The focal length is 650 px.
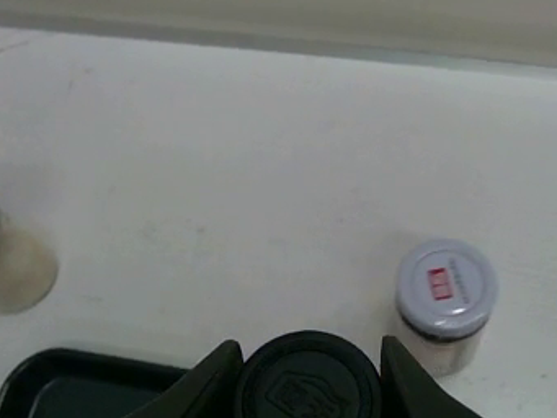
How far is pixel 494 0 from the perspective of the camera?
56.0 cm

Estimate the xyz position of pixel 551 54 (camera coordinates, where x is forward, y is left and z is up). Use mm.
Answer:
(589, -253, 143)

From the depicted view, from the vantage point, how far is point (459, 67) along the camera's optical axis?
0.591 m

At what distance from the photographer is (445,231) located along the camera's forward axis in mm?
505

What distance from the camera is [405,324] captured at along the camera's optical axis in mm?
390

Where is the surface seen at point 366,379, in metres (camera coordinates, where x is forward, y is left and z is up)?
(0.126, -0.018, -0.034)

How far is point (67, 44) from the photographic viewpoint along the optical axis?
0.674 m

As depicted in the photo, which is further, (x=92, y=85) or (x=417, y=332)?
(x=92, y=85)

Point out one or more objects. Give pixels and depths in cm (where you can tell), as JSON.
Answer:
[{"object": "tall clear black-capped bottle", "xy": [309, 413]}, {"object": "silver-lidded jar", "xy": [445, 301], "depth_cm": 37.3}]

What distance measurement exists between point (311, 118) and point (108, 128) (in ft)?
0.609

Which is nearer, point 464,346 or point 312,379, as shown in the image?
point 312,379

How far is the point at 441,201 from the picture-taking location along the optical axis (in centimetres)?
52.0

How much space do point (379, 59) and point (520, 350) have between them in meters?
0.303

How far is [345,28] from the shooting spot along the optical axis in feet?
2.075

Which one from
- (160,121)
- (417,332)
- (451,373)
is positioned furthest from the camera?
(160,121)

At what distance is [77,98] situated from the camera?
0.633 meters

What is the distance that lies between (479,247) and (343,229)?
10.8cm

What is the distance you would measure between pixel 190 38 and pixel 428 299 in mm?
399
